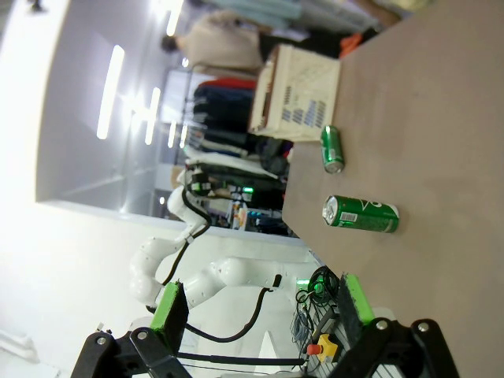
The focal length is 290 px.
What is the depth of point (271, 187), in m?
2.04
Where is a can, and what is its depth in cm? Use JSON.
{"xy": [342, 212], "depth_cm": 43.1}
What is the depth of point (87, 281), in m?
1.73
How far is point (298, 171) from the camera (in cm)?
108.3
